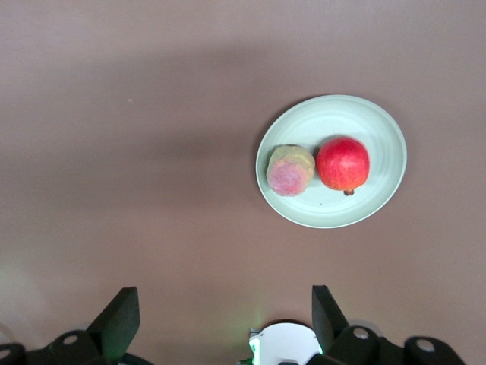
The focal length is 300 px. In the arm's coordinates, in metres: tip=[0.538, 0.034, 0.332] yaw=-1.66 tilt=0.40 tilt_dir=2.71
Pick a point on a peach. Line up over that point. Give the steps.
Peach: at (290, 169)
Where the gripper would land: (265, 120)
Gap right in the image ~ 0.041 m
Gap up in the image ~ -0.055 m
Image right, in the arm's axes = (cos(yaw), sin(yaw)) = (cos(-1.66), sin(-1.66)) = (-0.089, -0.996)
Image up, in the arm's axes = (-sin(yaw), cos(yaw)) = (0.996, -0.089)
Move = gap right * image right + gap up * image up = 0.041 * (-0.089, -0.996) + (-0.055) * (0.996, -0.089) = (-0.058, -0.036) m
Target = tip + move = (0.538, 0.034) + (-0.058, -0.036) = (0.480, -0.002) m
Distance to move = sqrt((-0.058)**2 + (-0.036)**2) = 0.068 m
Lined up before moving (within 0.02 m)? 0.068 >= 0.02, so no
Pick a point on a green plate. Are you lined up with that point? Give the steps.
Green plate: at (334, 112)
Where the gripper would land: (265, 120)
Gap right in the image ~ 0.102 m
Gap up in the image ~ 0.016 m
Image right, in the arm's axes = (cos(yaw), sin(yaw)) = (cos(-1.66), sin(-1.66)) = (-0.089, -0.996)
Image up, in the arm's axes = (-sin(yaw), cos(yaw)) = (0.996, -0.089)
Move = gap right * image right + gap up * image up = 0.102 * (-0.089, -0.996) + 0.016 * (0.996, -0.089) = (0.007, -0.103) m
Target = tip + move = (0.538, 0.034) + (0.007, -0.103) = (0.545, -0.069) m
Distance to move = sqrt(0.007**2 + (-0.103)**2) = 0.103 m
Lined up (within 0.02 m)? 0.103 >= 0.02, so no
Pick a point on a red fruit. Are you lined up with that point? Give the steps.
Red fruit: at (343, 164)
Where the gripper would land: (265, 120)
Gap right in the image ~ 0.114 m
Gap up in the image ~ -0.043 m
Image right, in the arm's axes = (cos(yaw), sin(yaw)) = (cos(-1.66), sin(-1.66)) = (-0.089, -0.996)
Image up, in the arm's axes = (-sin(yaw), cos(yaw)) = (0.996, -0.089)
Move = gap right * image right + gap up * image up = 0.114 * (-0.089, -0.996) + (-0.043) * (0.996, -0.089) = (-0.053, -0.110) m
Target = tip + move = (0.538, 0.034) + (-0.053, -0.110) = (0.485, -0.076) m
Distance to move = sqrt((-0.053)**2 + (-0.110)**2) = 0.122 m
Lined up (within 0.02 m)? 0.122 >= 0.02, so no
